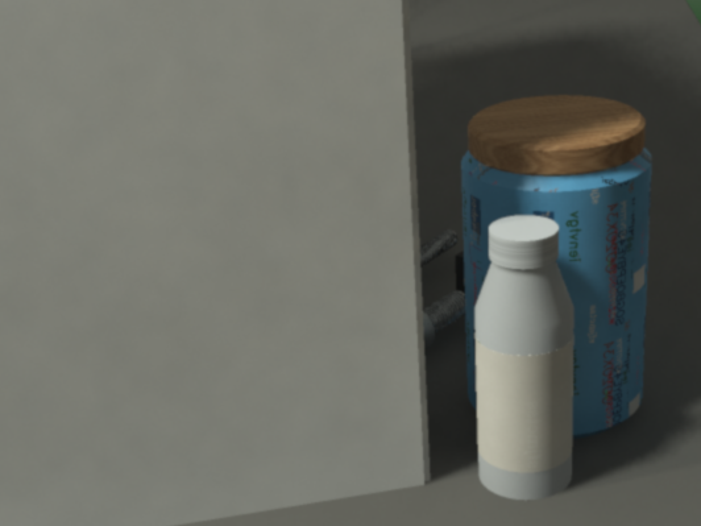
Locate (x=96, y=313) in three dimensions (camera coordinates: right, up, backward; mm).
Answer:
(-107, -21, -525)

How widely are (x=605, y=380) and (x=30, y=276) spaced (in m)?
0.28

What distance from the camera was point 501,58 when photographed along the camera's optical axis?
1.31 meters

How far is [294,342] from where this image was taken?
0.55 metres

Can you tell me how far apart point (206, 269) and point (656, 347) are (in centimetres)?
29.5

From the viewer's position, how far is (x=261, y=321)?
21.30 inches

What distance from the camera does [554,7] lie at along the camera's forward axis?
4.951ft

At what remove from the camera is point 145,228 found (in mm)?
515

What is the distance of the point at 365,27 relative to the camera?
1.644 ft

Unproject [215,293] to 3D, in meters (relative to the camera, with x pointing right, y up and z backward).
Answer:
(-0.058, -0.013, -0.532)

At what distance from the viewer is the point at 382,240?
0.54 metres

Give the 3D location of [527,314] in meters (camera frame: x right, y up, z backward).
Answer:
(0.076, -0.022, -0.538)

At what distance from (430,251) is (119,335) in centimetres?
31.6

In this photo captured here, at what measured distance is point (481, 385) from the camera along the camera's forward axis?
22.25 inches

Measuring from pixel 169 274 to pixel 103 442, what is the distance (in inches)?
3.35

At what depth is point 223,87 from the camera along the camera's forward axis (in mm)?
499

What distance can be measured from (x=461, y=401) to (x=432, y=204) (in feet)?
0.96
